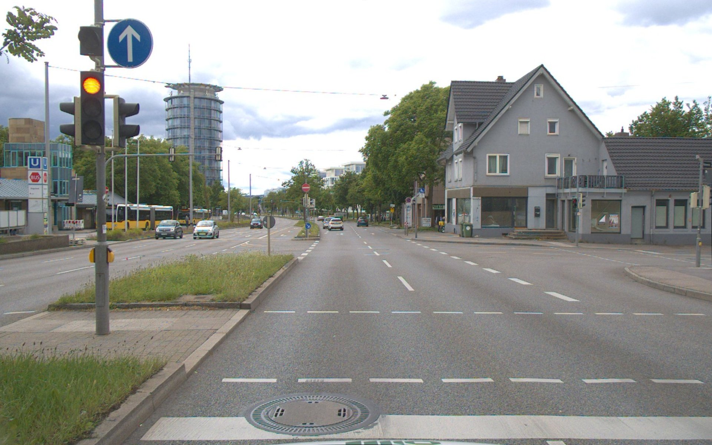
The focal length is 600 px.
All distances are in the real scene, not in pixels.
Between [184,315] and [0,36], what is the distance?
590 cm

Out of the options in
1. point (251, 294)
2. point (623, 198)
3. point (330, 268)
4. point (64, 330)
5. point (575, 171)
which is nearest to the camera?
point (64, 330)

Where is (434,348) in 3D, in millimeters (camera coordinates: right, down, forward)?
(878, 1489, 7243)

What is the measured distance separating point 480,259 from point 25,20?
21.2m

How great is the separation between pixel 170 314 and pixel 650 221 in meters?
38.2

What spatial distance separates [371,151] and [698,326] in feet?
180

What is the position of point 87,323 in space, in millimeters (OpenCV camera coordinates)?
(-3924, 1420, 8566)

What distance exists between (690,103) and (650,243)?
16131mm

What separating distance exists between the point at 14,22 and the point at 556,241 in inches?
1538

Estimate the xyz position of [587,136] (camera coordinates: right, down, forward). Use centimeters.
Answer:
(1664, -581, 4410)

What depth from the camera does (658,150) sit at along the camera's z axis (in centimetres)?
4268

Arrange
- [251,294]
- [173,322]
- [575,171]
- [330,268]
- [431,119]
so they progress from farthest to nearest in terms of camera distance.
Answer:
[431,119], [575,171], [330,268], [251,294], [173,322]

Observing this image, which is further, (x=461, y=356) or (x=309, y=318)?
(x=309, y=318)

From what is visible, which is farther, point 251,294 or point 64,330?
point 251,294

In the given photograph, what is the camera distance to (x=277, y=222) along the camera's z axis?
19.7 meters

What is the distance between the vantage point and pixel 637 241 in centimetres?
4039

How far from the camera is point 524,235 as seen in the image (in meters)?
42.4

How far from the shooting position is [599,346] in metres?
7.46

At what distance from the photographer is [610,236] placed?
131ft

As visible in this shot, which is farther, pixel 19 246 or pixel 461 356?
pixel 19 246

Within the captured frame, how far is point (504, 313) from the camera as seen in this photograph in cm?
1001

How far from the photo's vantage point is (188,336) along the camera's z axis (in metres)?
7.55

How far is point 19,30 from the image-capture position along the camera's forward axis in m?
3.48
